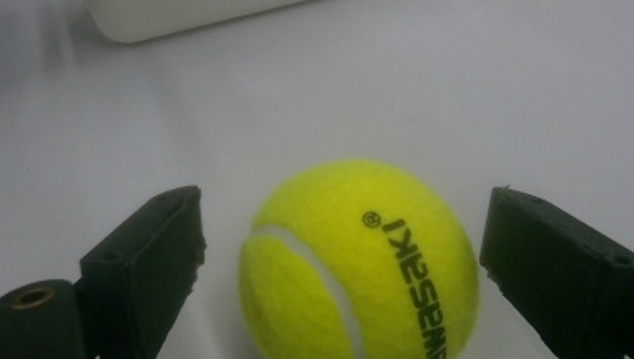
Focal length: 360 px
Depth of the spot at [521, 49] from the viewer?
251 mm
Depth of the spot at [17, 206] from the viewer?
160 mm
Depth of the ball at [361, 270] from the viewer?
84 mm
